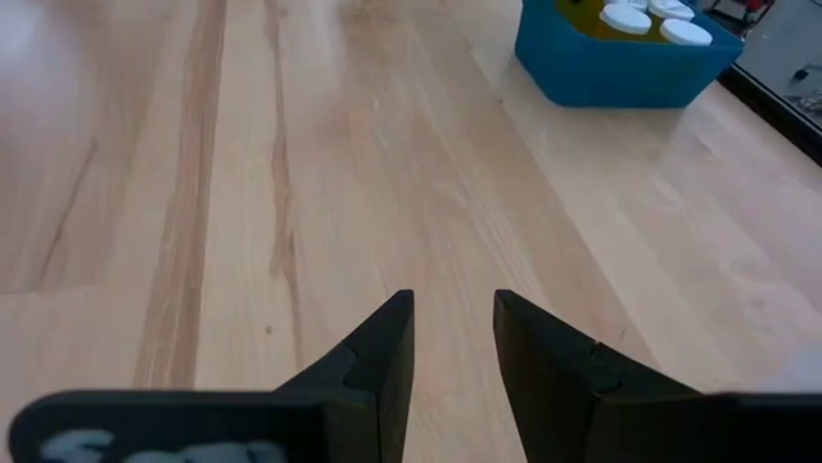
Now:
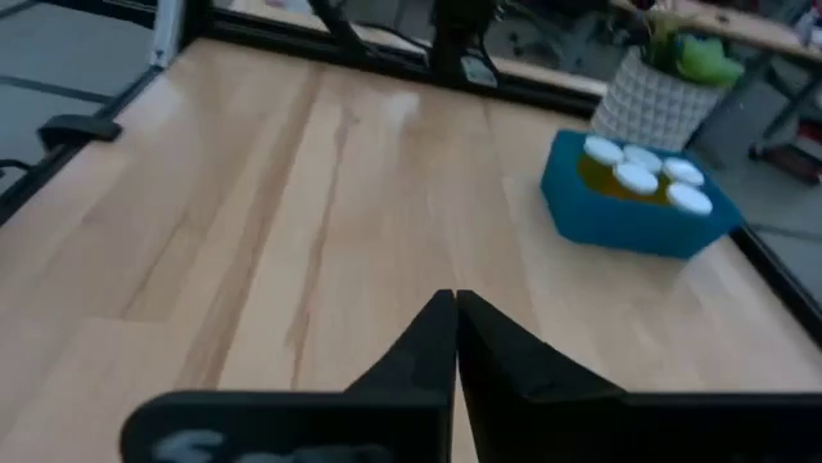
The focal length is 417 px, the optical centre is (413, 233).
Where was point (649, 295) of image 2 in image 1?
[657, 147]
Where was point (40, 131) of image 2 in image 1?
out of view
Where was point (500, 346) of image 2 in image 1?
on the gripper
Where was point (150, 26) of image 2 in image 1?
out of view
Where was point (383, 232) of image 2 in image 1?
[354, 126]
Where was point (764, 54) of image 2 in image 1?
out of view
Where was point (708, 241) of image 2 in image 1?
[706, 79]
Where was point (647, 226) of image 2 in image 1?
[646, 71]
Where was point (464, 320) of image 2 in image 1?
on the gripper
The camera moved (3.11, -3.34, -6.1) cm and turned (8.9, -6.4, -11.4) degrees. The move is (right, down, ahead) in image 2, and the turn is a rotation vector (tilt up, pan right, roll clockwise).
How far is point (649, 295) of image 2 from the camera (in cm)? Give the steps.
Match in image 1: (657, 147)
Lens distortion: small
Corrected for the turn = (657, 147) rotated by (-8.9, 6.4, 11.4) degrees = (728, 266)
Parallax in x = 728 − 649 = 79 px
Pixels from centre = 728 − 413 = 315 px
Depth = (focal length × move right − pixels from centre × move ahead) / parallax = (417 × 3.11 − 315 × (-6.1)) / 79 = (1296.87 − (-1921.5)) / 79 = 3218.37 / 79 = 40.7 cm
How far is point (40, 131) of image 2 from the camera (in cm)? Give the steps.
Match in image 1: out of view, so can't triangulate
Depth ≈ 37.9 cm
